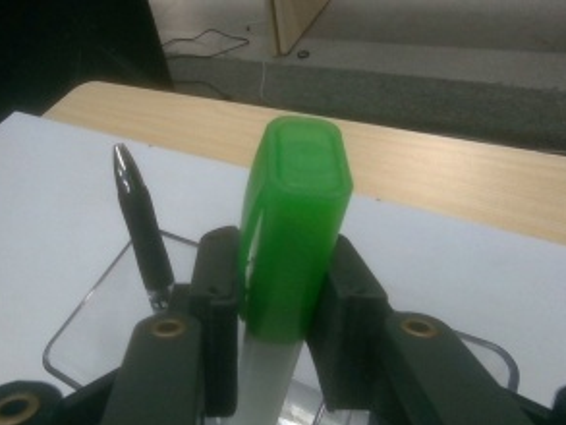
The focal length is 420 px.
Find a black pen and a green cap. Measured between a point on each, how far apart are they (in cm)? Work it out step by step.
Black pen: at (132, 192), depth ~ 14.3 cm
Green cap: at (300, 184), depth ~ 7.1 cm
Difference across the image ~ 4.6 cm
Depth difference = 14.3 - 7.1 = 7.2 cm
Straight-line distance = sqrt(difference across the image**2 + depth difference**2) = sqrt(4.6**2 + 7.2**2) = 8.5 cm
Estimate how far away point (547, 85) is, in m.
1.30
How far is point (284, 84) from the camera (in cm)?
162.4
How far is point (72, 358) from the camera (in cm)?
25.2
